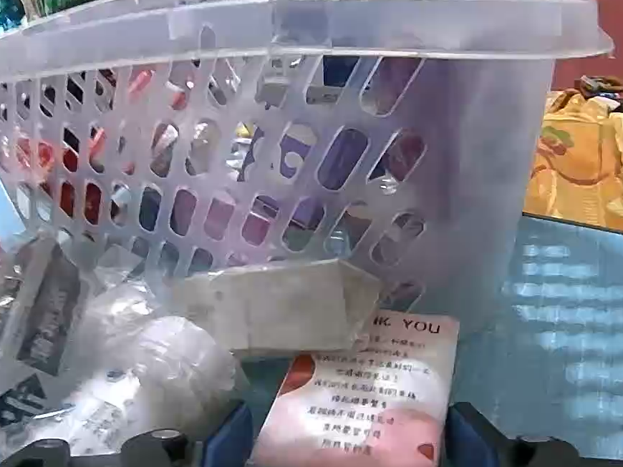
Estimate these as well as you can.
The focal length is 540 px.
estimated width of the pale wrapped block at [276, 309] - 2.8cm
